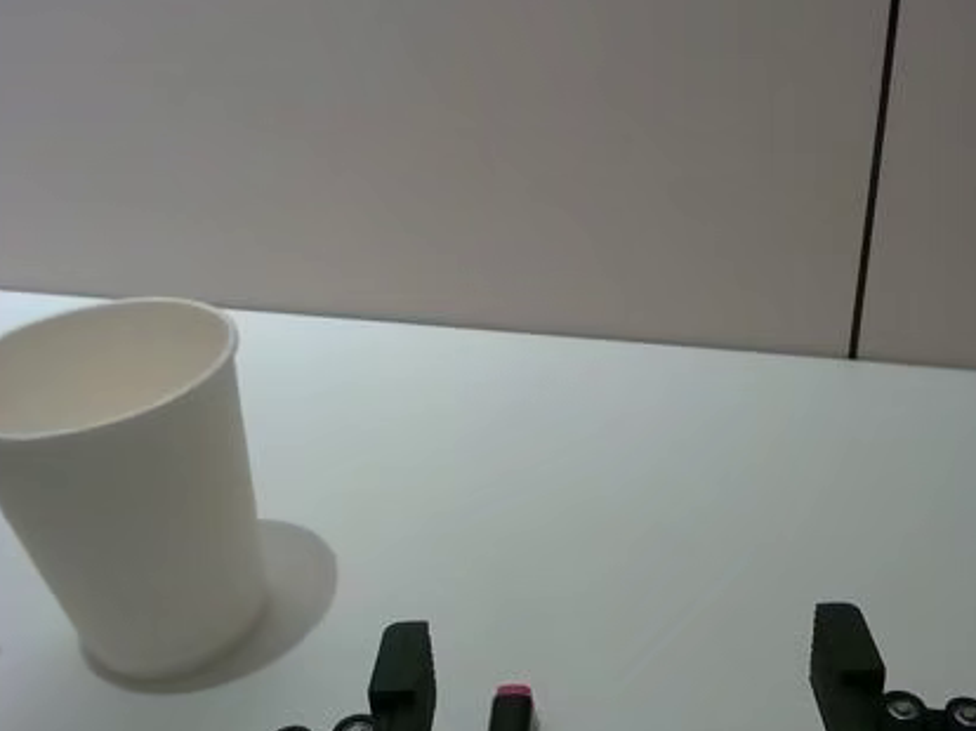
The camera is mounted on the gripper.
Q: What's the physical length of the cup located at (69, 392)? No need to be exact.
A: 5 inches.
